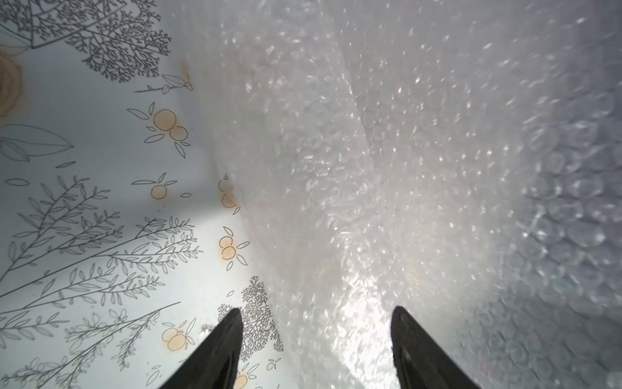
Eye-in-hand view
The camera is separated from the spot at pixel (170, 243) by 14.1 cm.
In this image, the depth of the spot at pixel (132, 91) is roughly 12.7 cm.
Weighing the spot at pixel (202, 262) against the spot at pixel (76, 133) for camera distance, the nearer is the spot at pixel (76, 133).
